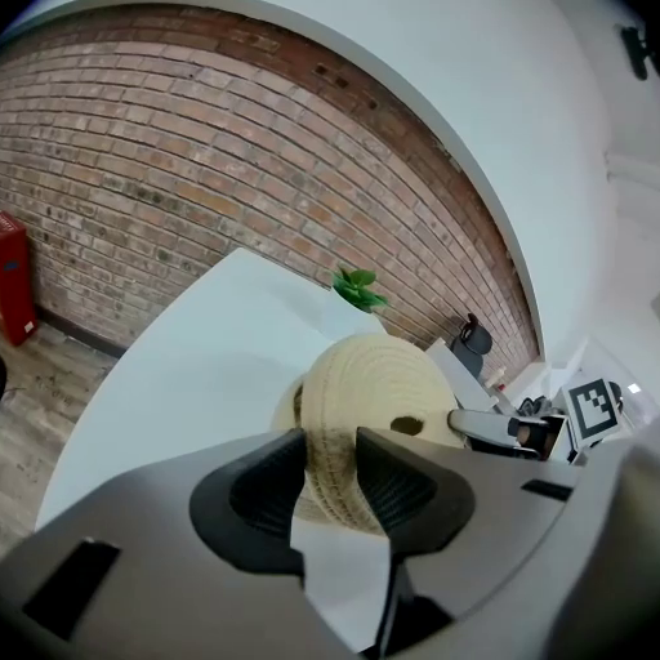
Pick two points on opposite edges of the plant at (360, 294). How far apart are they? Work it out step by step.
Real size ≈ 9.2 cm
Endpoints: (350, 272), (368, 311)
Size in pixels = √((368 − 350)² + (311 − 272)²) = 43 px
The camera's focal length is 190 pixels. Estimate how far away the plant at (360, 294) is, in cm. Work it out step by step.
Depth = focal length × real size / size in pixels = 190 × 9.2 / 43 = 40.7 cm
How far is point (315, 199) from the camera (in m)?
0.548
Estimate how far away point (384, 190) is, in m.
0.563
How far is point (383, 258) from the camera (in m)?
0.713
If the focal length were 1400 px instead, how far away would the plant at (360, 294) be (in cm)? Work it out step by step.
Depth = focal length × real size / size in pixels = 1400 × 9.2 / 43 = 299.5 cm
